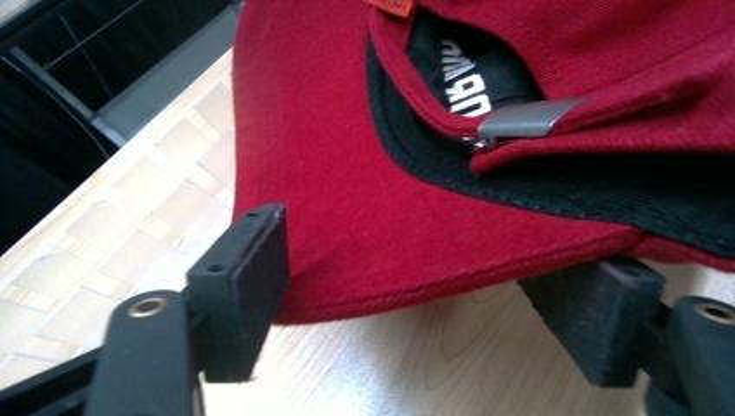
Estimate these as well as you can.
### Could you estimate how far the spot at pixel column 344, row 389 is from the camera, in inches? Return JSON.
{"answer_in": 7.0}

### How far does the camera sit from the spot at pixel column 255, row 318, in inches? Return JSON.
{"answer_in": 3.0}

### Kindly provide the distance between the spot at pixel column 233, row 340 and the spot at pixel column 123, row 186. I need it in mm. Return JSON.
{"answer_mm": 229}

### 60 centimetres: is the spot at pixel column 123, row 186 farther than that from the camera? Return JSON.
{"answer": false}

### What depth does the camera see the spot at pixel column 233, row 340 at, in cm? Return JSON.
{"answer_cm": 7.0}

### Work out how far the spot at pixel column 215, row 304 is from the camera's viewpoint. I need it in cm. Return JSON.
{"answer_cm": 6.9}

